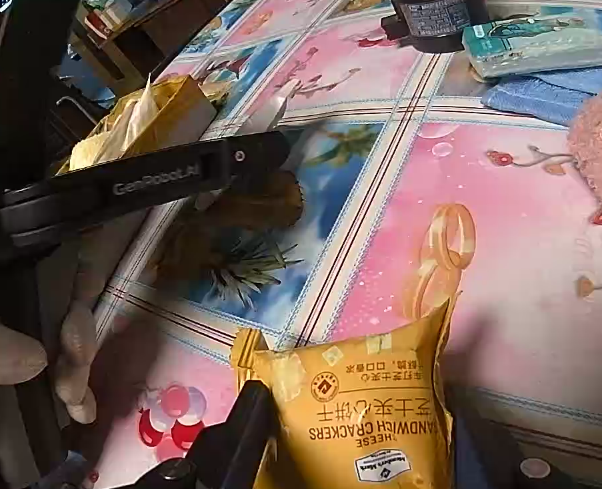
Point (x=411, y=92) is more remote from the camera than point (x=469, y=418) by 4.9 inches.
In camera coordinates, point (x=557, y=194) has a depth of 5.4 inches.
Straight-line distance, point (x=469, y=418) to point (x=60, y=361): 6.1 inches.
Going straight from point (x=71, y=199) to point (x=557, y=194) covers 6.7 inches.
In the comparison between point (x=71, y=199) and point (x=563, y=83), the closer to the camera is point (x=71, y=199).
Measured from the camera, the closer of point (x=60, y=361) and point (x=258, y=25) is point (x=60, y=361).
